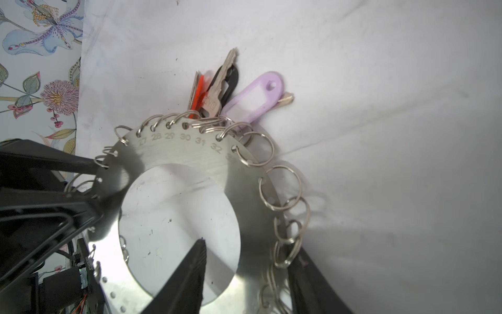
Across and up/down, how far is the small key at (211, 105) from where the TCP is pointing (centimetres)?
Answer: Left 2.2 centimeters and up 5.6 centimeters
